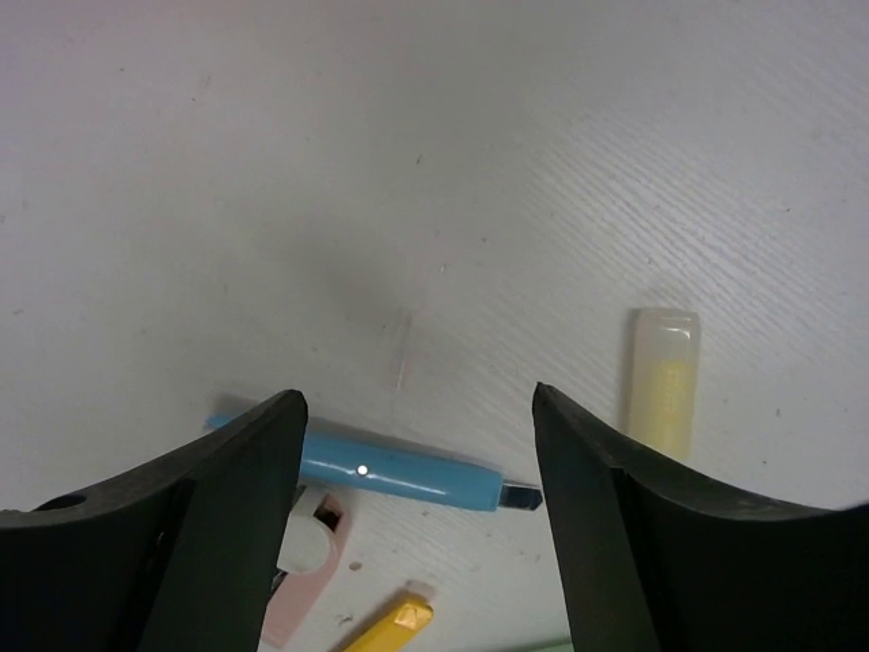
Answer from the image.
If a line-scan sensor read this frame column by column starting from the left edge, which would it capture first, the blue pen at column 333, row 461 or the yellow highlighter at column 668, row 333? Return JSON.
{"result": "the blue pen"}

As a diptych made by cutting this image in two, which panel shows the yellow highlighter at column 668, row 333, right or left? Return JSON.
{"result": "right"}

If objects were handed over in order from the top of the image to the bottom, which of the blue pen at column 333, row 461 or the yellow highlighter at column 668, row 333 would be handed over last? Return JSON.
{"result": "the blue pen"}

